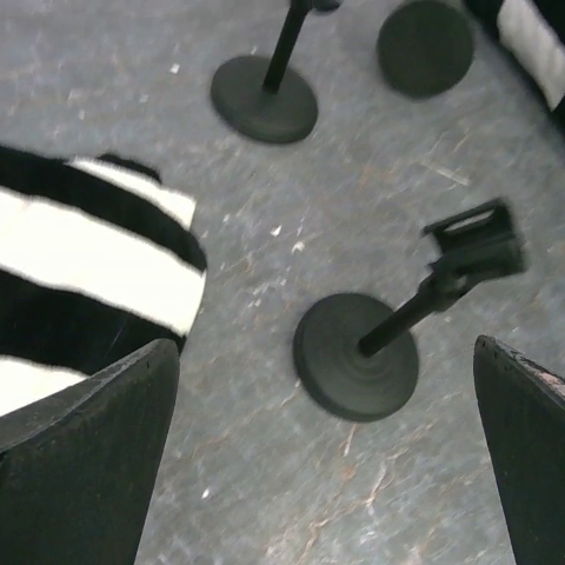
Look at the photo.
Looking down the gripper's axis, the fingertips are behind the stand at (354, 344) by 15 cm.
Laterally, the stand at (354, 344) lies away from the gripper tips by 2 cm to the right.
